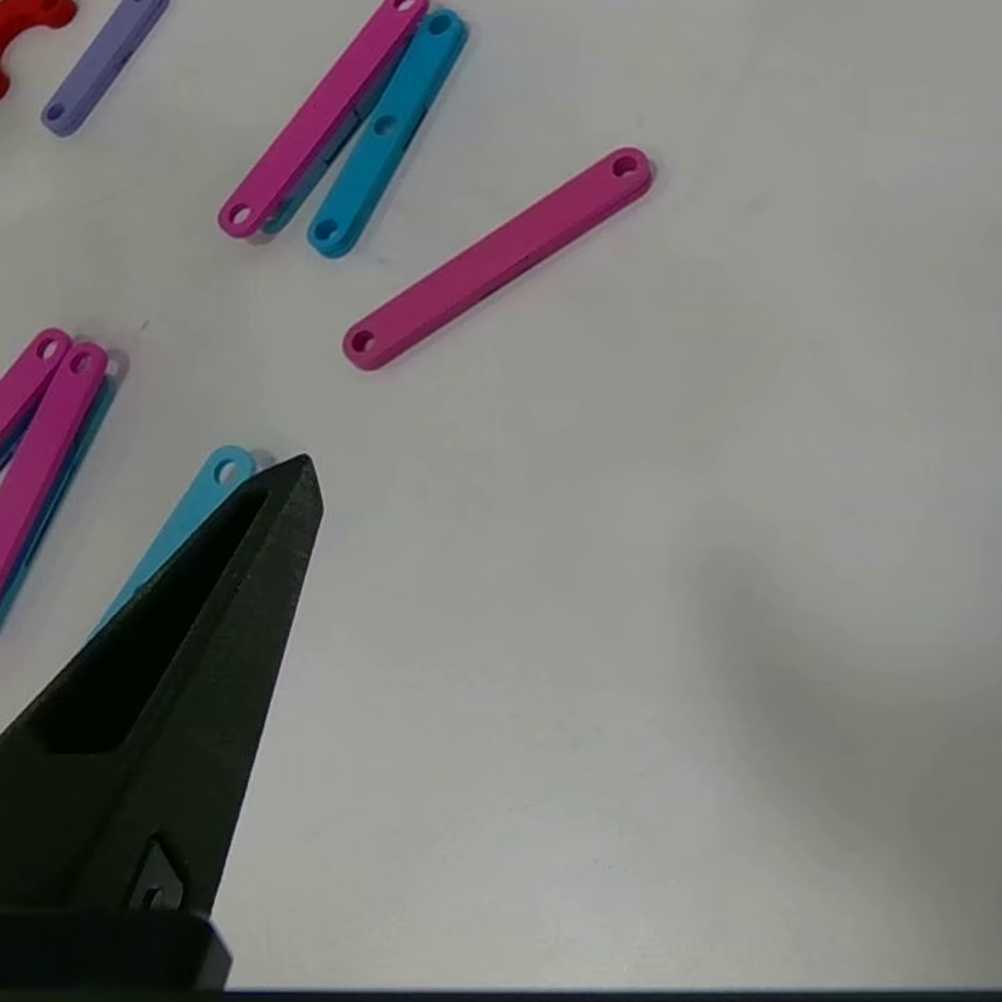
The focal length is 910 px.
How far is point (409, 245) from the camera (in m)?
0.34
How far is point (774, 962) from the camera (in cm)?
23.1
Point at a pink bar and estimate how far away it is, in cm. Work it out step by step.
Location: (586, 199)
Endpoints: (349, 358), (647, 159)
Size in pixels = √((647 − 349)² + (358 − 159)²) = 358 px
Real size ≈ 12.7 cm
Distance = focal length × real size / size in pixels = 910 × 12.7 / 358 = 32.3 cm
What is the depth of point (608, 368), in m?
0.30
